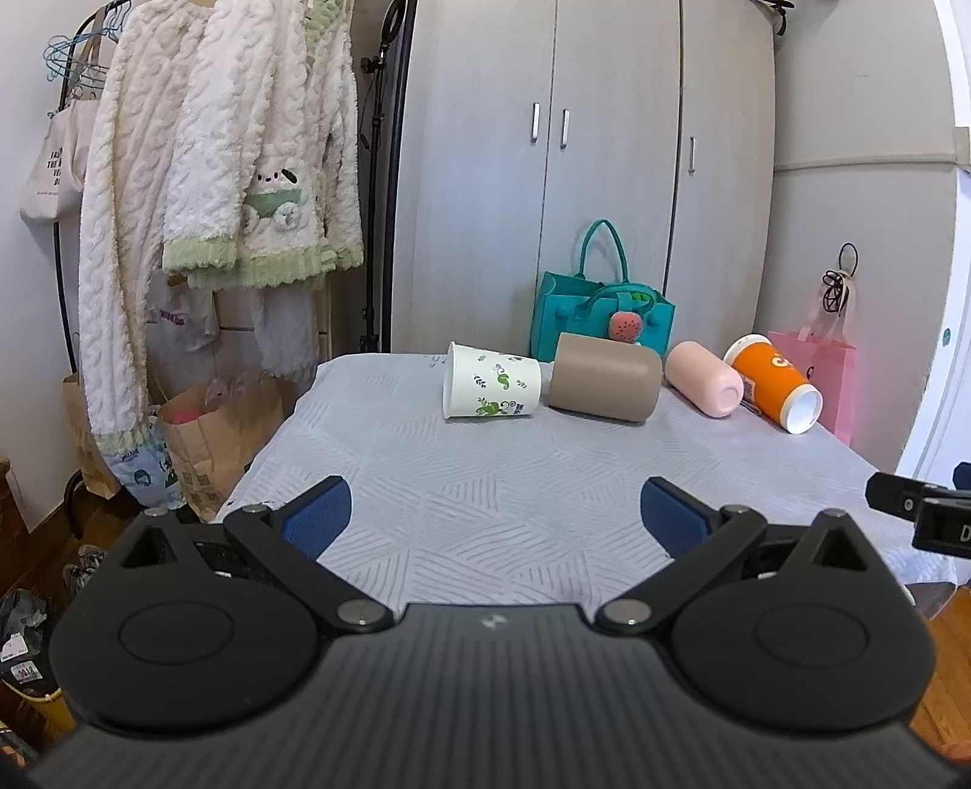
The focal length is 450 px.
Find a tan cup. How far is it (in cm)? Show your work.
Position in the image: (608, 379)
Edge pixels: (599, 416), (613, 341)
Span in pixels = sqrt((613 - 599)**2 + (416 - 341)**2) = 76 px
Physical span ~ 7.5 cm
Depth = focal length * physical span / span in pixels = 450 * 7.5 / 76 = 44.4 cm
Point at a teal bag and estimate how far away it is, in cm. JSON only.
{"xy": [575, 305], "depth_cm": 90.8}
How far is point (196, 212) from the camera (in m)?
0.51
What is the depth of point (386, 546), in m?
0.24
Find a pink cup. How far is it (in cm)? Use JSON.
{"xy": [692, 368], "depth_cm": 49.1}
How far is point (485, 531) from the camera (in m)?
0.27
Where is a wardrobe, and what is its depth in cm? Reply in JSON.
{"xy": [547, 116], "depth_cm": 94.9}
